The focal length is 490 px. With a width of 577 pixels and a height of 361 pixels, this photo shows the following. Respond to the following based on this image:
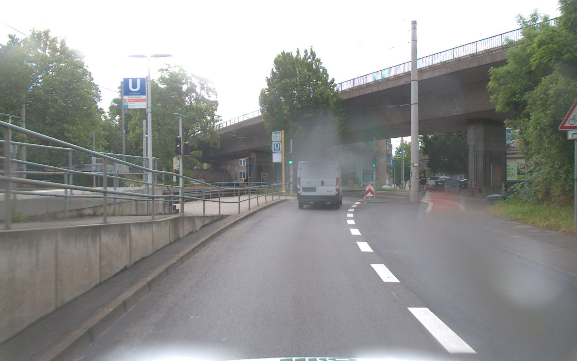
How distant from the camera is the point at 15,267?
4.02m

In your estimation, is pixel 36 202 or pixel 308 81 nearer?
pixel 36 202

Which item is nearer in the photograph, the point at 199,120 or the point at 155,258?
the point at 155,258

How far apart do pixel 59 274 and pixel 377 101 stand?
1777 inches

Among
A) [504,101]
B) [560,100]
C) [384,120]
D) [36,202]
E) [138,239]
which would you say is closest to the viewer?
[138,239]

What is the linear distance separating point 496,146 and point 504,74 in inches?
967

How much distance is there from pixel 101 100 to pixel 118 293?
5238 cm

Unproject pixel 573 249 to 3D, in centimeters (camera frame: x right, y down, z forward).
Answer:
(553, 135, 957)

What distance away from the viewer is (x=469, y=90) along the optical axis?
39468 millimetres

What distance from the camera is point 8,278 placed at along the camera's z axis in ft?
12.9

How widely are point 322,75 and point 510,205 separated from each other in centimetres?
2854

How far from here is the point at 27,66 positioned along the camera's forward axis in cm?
4098

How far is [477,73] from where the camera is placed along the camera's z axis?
36712 millimetres

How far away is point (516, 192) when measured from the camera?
64.6 ft

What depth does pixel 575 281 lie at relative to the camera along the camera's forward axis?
7.47 metres

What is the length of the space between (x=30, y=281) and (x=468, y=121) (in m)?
43.4

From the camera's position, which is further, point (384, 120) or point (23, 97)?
point (384, 120)

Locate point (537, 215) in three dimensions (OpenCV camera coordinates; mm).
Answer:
(7644, 1137, 15204)

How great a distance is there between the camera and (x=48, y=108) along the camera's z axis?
48.0 meters

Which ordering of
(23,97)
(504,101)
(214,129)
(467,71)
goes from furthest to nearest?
(214,129) > (23,97) > (467,71) > (504,101)

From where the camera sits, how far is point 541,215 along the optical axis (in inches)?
589

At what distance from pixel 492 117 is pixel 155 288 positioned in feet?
134

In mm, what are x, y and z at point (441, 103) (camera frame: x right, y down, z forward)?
(12918, -6152, 42395)
